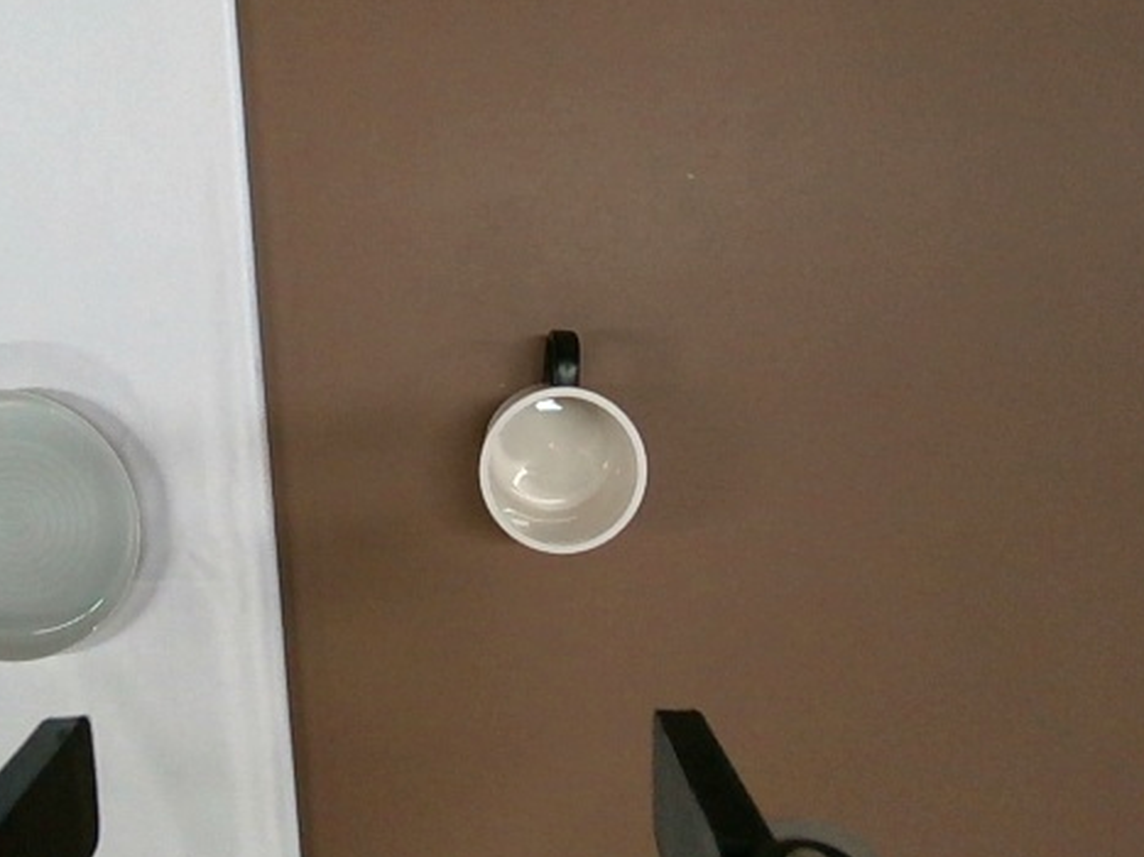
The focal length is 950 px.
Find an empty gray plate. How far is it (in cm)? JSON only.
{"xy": [8, 522], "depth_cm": 63.2}
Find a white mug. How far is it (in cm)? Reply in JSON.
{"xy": [562, 471], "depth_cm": 61.4}
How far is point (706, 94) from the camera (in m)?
0.593
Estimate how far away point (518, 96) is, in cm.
59.8
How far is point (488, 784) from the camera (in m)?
0.638
